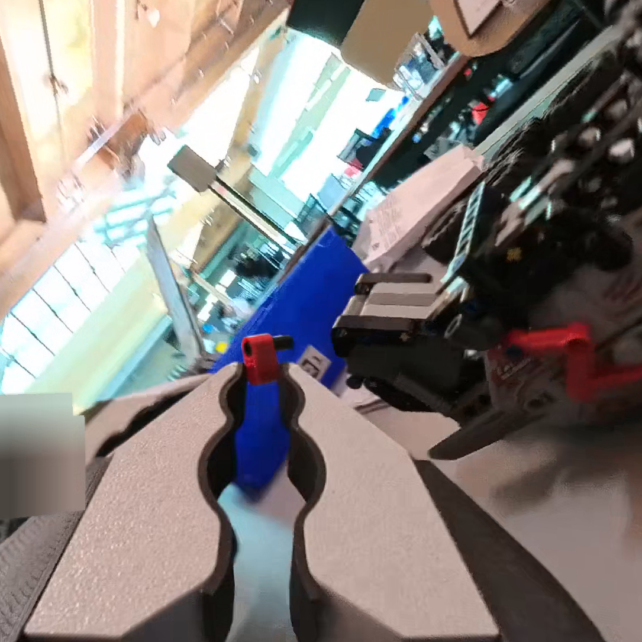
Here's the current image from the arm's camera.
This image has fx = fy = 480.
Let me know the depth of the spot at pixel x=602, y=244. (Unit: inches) ~5.3 in.
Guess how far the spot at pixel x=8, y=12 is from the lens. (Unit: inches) ~143.5 in.
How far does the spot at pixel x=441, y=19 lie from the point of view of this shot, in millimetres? ~488 mm.
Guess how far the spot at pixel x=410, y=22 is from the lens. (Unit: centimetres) ~194.5 cm.
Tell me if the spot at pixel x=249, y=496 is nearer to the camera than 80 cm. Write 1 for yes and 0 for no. 1
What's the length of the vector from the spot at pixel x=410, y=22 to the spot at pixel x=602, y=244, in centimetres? ~206.1 cm.
